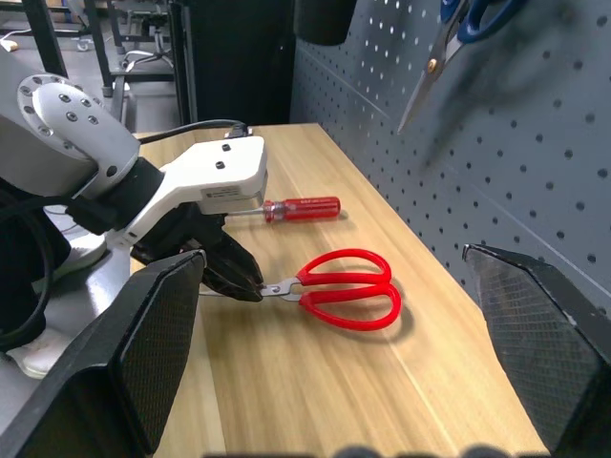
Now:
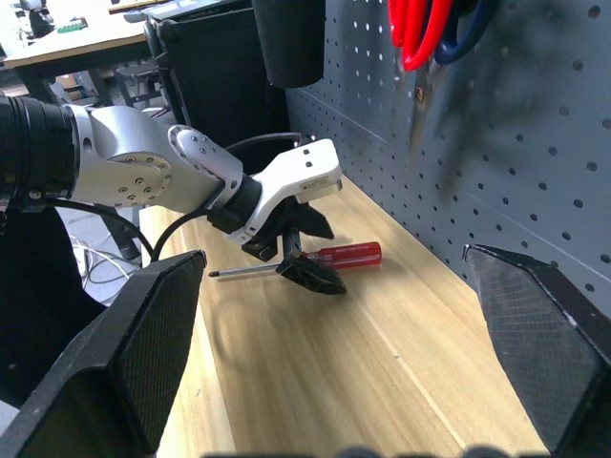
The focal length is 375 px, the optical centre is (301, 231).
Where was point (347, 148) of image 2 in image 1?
[347, 120]
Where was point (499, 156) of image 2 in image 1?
[492, 138]
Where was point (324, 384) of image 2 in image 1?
[297, 312]
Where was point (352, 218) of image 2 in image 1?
[340, 183]
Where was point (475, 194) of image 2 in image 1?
[462, 171]
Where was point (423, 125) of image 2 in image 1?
[428, 104]
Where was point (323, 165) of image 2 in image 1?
moved
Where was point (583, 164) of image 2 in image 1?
[562, 151]
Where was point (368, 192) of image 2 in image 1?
[358, 164]
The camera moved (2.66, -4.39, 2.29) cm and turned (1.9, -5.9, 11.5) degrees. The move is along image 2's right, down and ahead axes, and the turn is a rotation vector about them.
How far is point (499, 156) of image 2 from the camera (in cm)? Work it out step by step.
Match in image 1: (492, 138)
Lens distortion: small
With the camera's turn undone = (492, 138) rotated by (-1.9, 5.9, -11.5) degrees = (518, 104)
Parallax in y = 104 − 156 = -52 px
Pixels from centre = 104 − 231 = -127 px
Depth = (focal length × move down − pixels from centre × move ahead) / parallax = (375 × (-4.39) − (-127) × 2.29) / (-52) = (-1646.25 − (-290.83)) / (-52) = -1355.42 / (-52) = 26.1 cm
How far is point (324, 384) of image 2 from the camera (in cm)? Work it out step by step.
Match in image 1: (297, 312)
Lens distortion: small
With the camera's turn undone = (297, 312) rotated by (-1.9, 5.9, -11.5) degrees = (353, 321)
Parallax in y = 321 − 384 = -63 px
Pixels from centre = 321 − 231 = 90 px
Depth = (focal length × move down − pixels from centre × move ahead) / parallax = (375 × (-4.39) − 90 × 2.29) / (-63) = (-1646.25 − 206.1) / (-63) = -1852.35 / (-63) = 29.4 cm
